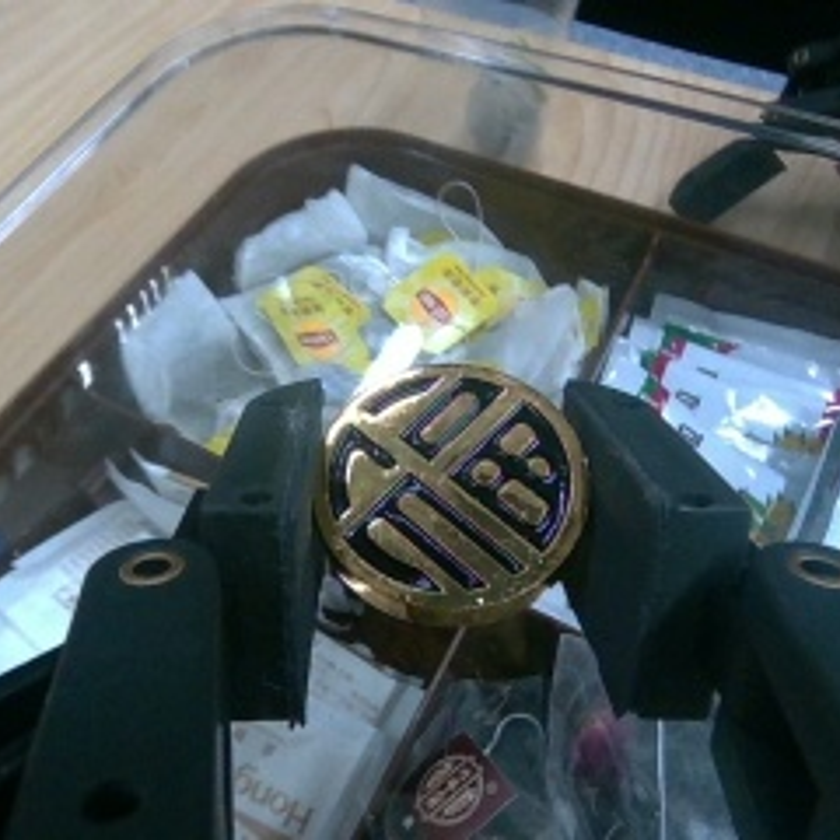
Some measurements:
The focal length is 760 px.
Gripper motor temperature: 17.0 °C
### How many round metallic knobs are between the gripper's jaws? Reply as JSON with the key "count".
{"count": 1}

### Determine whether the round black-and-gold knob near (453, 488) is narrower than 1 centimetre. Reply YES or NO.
NO.

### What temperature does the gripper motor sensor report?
The gripper motor temperature is 17.0 °C.

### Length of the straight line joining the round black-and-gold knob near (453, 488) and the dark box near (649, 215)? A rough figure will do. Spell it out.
Seventeen centimetres.

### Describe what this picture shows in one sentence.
A dark two-fingered gripper holds a round, gold-colored knob on the clear lid of a divided box of tea bags and packets, which sits on a light wooden surface.

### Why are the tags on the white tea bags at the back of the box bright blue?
The tags on those white tea bags are yellow, not blue.

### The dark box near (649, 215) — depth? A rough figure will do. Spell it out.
Twenty-three centimetres.

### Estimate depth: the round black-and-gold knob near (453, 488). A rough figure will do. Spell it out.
Ten centimetres.

